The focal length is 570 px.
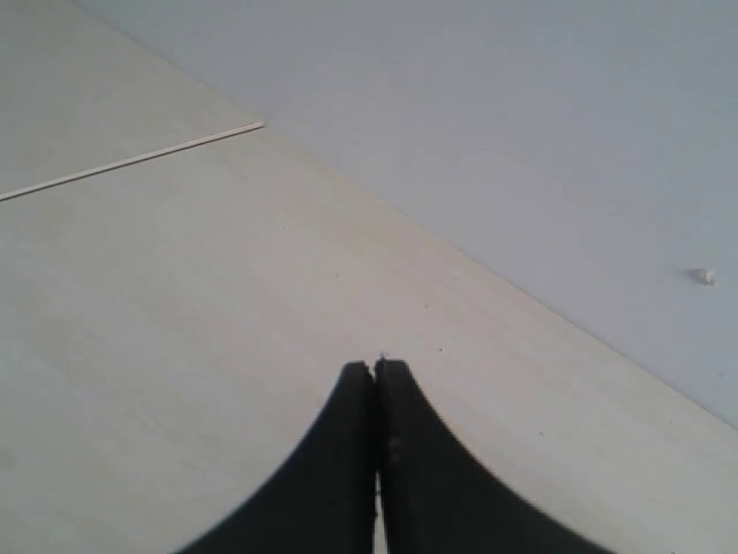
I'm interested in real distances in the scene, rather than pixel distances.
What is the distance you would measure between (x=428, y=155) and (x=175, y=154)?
10.26 inches

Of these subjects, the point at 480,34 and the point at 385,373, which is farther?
the point at 480,34

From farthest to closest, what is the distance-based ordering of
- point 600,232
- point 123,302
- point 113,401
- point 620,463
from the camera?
1. point 600,232
2. point 620,463
3. point 123,302
4. point 113,401

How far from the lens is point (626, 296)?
60.9cm

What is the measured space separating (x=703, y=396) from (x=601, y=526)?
27.3 cm

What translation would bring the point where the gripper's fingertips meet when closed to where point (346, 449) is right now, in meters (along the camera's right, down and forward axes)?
(-0.005, -0.003, -0.037)

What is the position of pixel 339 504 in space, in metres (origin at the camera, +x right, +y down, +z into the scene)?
(-0.003, 0.030, 0.068)

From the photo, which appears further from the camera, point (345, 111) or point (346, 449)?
point (345, 111)

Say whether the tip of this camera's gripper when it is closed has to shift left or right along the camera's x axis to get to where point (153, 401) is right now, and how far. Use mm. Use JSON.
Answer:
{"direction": "left", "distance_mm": 124}

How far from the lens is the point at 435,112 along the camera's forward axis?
0.597 m

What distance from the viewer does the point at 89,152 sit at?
500 millimetres

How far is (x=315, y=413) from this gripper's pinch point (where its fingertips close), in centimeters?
26.2

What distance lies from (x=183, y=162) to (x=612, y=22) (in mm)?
426

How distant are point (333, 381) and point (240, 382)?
0.212 ft

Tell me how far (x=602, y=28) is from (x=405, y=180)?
0.242 meters

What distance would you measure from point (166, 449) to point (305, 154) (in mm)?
432

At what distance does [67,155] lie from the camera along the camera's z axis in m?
0.484

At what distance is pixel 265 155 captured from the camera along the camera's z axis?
0.636m

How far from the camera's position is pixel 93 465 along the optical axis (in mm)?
280

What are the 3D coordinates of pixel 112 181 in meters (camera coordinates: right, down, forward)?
(-0.214, -0.058, 0.480)

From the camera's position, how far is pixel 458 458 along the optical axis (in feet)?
0.259

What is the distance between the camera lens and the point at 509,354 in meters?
0.549

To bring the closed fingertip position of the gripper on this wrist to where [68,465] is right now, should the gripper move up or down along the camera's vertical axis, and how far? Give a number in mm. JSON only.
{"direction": "down", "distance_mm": 70}

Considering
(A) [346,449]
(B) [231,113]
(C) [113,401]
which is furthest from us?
(B) [231,113]

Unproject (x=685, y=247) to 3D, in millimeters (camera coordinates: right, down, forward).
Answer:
(319, -4, 574)

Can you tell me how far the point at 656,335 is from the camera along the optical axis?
2.018ft

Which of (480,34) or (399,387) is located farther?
(480,34)
